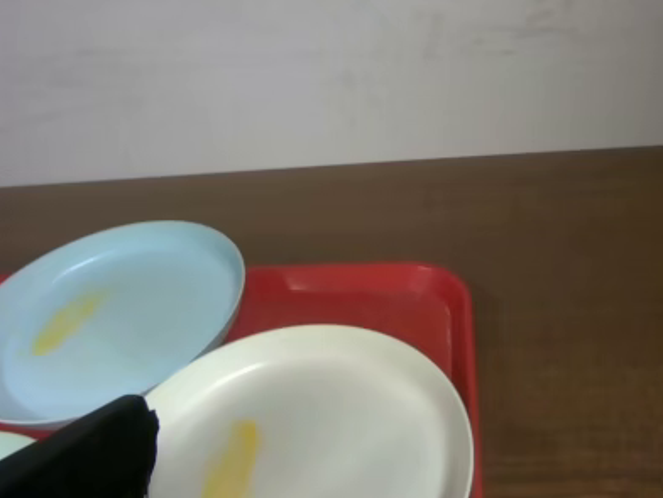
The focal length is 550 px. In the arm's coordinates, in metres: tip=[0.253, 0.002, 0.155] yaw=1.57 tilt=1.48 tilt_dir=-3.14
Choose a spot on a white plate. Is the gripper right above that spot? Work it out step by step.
White plate: at (313, 432)
Spot straight below the gripper: below the image
Error right in the image: about -0.068 m
Error up in the image: about 0.138 m
Image right, in the arm's axes = (cos(yaw), sin(yaw)) = (cos(1.57), sin(1.57)) = (0.001, 1.000)
Image up, in the arm's axes = (-sin(yaw), cos(yaw)) = (-1.000, 0.001)
Move = error right * image right + error up * image up = -0.068 * (0.001, 1.000) + 0.138 * (-1.000, 0.001) = (-0.138, -0.068) m
Target = tip + move = (0.253, 0.002) + (-0.138, -0.068) = (0.115, -0.066) m
Distance to move = sqrt((-0.138)^2 + (-0.068)^2) = 0.154 m
Lined up (within 0.02 m)? 0.154 >= 0.02, so no
